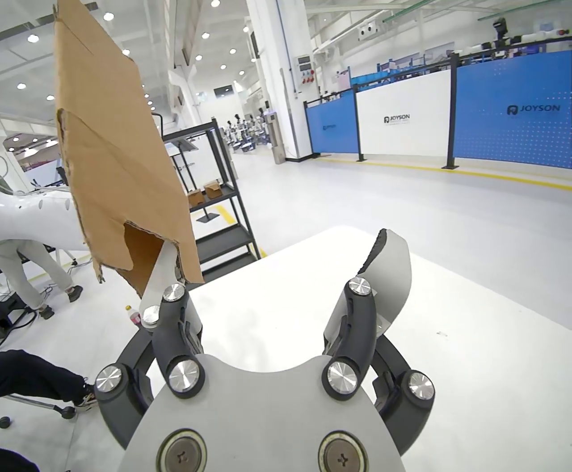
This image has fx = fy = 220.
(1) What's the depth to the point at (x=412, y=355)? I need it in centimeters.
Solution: 29.3 centimeters
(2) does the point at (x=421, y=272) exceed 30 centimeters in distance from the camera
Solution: Yes
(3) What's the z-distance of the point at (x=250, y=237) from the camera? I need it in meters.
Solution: 1.427 meters
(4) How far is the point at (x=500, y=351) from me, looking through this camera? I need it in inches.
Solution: 10.2 inches
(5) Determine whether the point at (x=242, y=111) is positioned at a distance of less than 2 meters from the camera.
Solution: No
